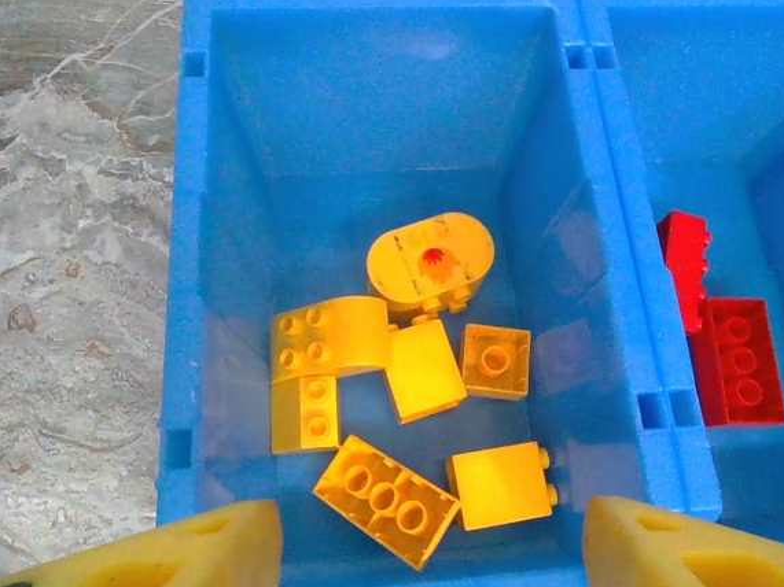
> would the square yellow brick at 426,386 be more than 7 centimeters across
Nope
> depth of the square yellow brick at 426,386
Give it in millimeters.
Approximately 241 millimeters
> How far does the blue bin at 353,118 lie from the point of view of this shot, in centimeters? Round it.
Approximately 26 centimeters
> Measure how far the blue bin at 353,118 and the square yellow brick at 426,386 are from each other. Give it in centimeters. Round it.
Approximately 13 centimeters
